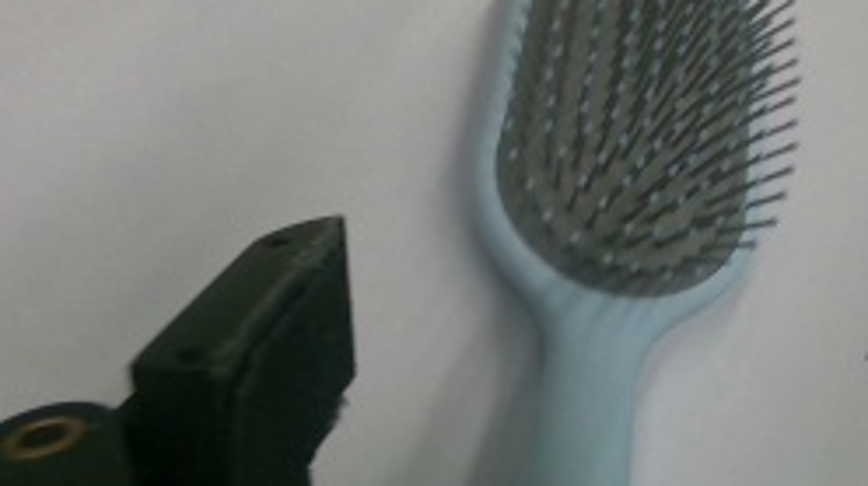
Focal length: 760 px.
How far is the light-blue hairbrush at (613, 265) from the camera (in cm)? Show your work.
Physical size: about 5.8 cm
Endpoints: (489, 244), (731, 285)
Size in the image = sqrt((731 - 489)^2 + (285 - 244)^2) = 245 px
Distance from the camera = focal length * physical size / size in the image = 760 * 5.8 / 245 = 18.0 cm
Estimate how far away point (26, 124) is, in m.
0.176
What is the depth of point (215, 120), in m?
0.185
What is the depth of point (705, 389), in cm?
17.9
